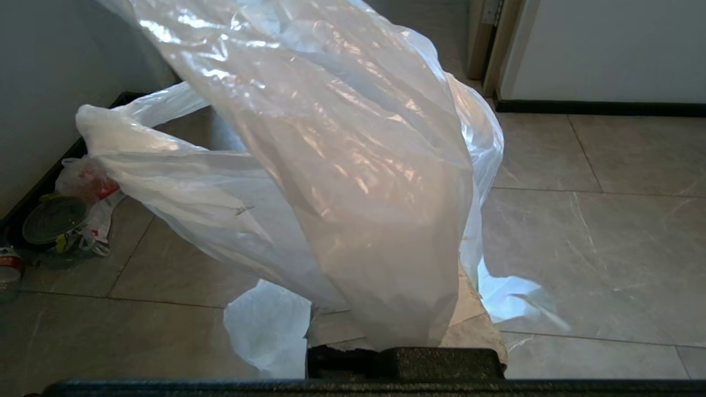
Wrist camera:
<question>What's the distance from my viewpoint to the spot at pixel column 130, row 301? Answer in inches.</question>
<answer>approximately 32.0 inches</answer>
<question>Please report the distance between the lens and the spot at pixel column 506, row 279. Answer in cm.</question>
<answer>approximately 80.7 centimetres</answer>
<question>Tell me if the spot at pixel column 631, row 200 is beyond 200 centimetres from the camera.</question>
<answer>no</answer>
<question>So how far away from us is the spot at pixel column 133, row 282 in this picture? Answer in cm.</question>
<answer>approximately 84.7 centimetres</answer>
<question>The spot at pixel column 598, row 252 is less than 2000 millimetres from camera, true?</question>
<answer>yes</answer>
